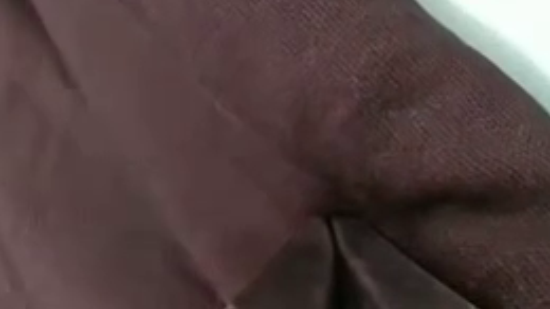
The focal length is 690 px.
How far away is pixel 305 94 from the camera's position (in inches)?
3.89

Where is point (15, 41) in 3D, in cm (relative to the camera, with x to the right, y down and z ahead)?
(-5.1, -2.2, 13.2)

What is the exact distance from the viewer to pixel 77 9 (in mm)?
121

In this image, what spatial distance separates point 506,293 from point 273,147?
4.0cm

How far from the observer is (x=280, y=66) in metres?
0.100

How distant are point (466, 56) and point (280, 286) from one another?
0.131ft

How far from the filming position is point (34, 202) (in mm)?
136

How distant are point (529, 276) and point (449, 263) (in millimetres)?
11

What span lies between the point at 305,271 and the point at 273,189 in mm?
26

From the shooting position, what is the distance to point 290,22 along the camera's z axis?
9.9cm

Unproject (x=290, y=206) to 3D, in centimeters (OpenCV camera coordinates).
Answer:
(0.2, 0.8, 10.9)

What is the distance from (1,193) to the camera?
140 millimetres

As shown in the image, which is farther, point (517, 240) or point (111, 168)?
point (111, 168)

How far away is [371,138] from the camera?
3.74 inches

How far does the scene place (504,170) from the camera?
0.089m

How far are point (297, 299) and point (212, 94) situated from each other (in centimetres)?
4.4

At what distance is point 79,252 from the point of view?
132 millimetres

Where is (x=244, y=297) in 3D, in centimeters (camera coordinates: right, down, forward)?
(-0.4, 1.6, 7.9)
